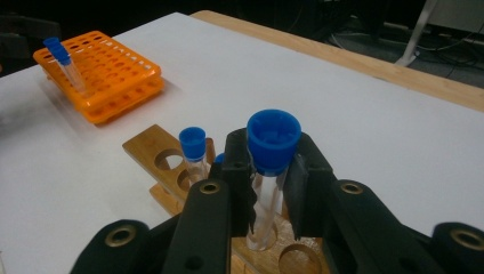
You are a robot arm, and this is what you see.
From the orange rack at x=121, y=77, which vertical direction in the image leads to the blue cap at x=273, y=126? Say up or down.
down
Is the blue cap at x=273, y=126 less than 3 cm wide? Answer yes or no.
Yes.
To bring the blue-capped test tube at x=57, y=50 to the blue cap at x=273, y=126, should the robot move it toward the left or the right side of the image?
right
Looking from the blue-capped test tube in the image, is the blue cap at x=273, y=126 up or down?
down
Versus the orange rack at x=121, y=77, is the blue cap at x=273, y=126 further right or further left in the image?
right
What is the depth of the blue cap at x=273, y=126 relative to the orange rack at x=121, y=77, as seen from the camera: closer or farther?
closer
